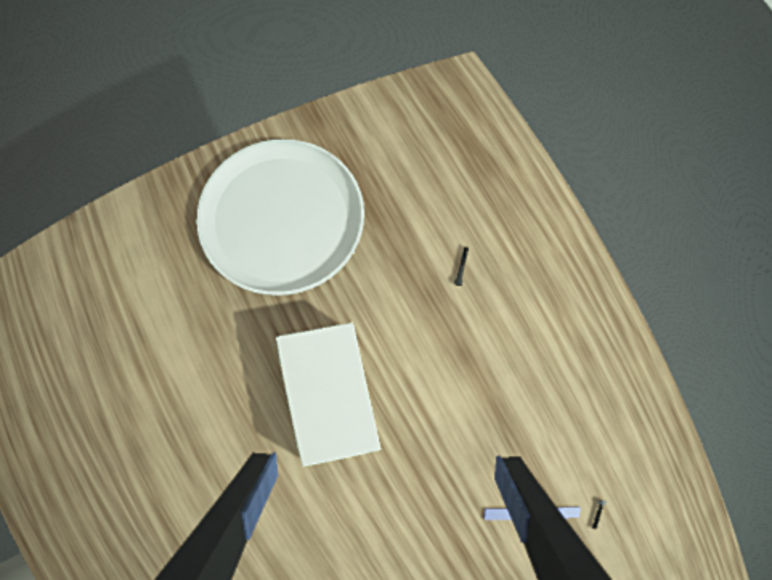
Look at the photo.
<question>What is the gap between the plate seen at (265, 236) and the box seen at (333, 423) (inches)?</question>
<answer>1.5</answer>
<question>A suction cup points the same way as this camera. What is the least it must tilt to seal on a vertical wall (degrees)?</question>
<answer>73</answer>
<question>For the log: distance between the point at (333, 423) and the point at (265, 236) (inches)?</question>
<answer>6.8</answer>
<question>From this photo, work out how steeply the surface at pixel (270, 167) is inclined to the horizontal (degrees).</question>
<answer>1</answer>
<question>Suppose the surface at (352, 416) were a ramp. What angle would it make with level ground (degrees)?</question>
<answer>0</answer>
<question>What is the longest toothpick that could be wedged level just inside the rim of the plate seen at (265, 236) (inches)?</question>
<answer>5.6</answer>
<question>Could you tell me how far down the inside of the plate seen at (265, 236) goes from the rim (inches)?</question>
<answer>0.5</answer>
